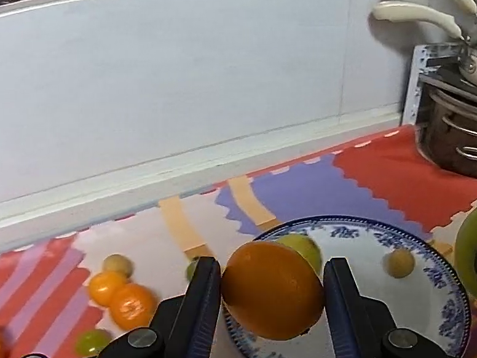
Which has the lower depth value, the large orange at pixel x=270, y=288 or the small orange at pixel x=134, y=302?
large orange
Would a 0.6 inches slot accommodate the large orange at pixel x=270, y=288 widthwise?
no
